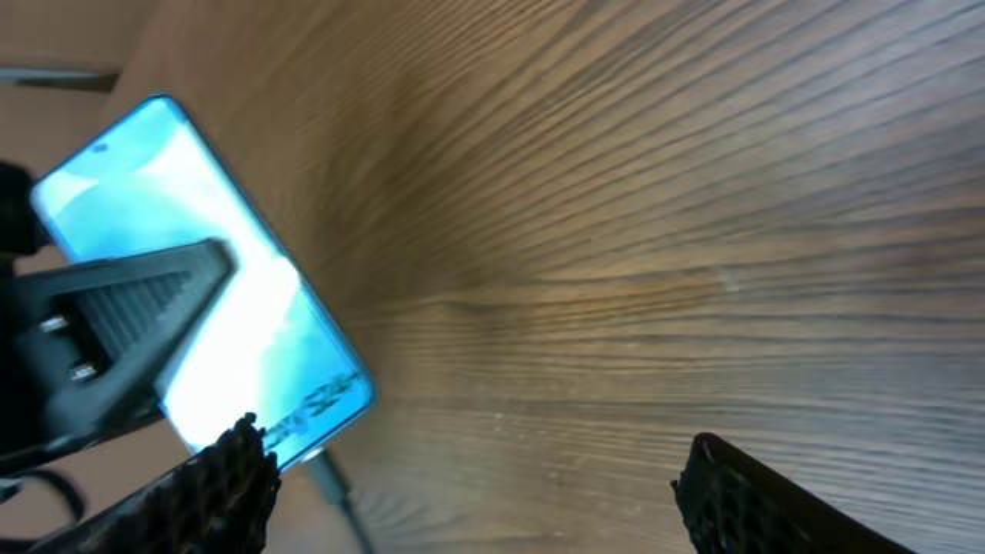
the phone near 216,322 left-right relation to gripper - left
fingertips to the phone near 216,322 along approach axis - 103 mm
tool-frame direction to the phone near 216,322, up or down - down
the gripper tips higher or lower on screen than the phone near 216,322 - lower
